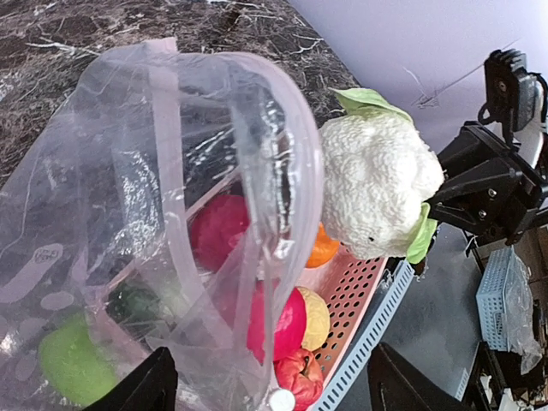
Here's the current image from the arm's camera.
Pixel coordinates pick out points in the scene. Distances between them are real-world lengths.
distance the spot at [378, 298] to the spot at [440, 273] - 10.1 inches
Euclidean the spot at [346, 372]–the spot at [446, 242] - 18.0 inches
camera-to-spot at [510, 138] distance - 6.7 inches
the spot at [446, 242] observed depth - 24.9 inches
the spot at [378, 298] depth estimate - 17.1 inches
